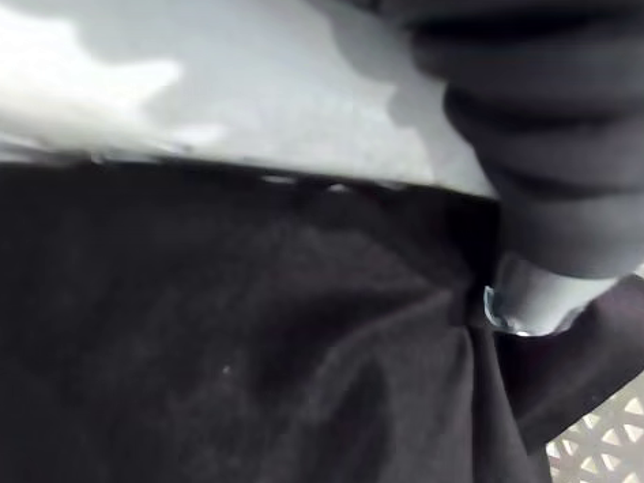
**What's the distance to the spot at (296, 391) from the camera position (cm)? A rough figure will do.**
About 8 cm.

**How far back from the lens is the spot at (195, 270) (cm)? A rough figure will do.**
About 8 cm.

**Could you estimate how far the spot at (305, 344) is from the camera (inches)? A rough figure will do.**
About 3 in.

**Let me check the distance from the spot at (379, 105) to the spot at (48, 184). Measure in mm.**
About 59 mm.

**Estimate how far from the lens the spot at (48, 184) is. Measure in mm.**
About 77 mm.

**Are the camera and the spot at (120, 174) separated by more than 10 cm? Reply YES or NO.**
NO.

